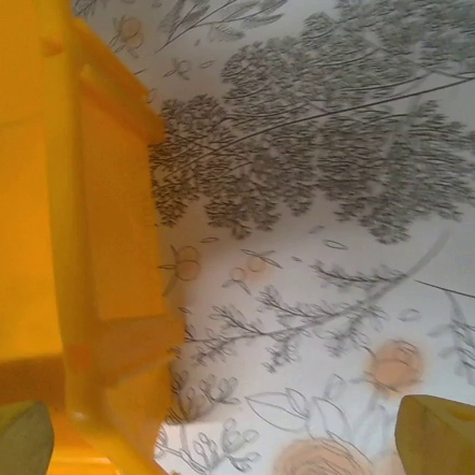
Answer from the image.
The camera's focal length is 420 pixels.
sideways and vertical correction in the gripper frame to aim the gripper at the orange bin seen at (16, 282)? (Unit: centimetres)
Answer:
10.0 centimetres left and 2.6 centimetres down
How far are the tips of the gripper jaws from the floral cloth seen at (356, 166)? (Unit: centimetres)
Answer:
11.9 centimetres
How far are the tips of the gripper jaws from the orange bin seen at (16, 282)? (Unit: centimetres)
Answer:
15.2 centimetres
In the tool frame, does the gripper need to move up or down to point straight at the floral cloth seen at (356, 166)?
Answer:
up
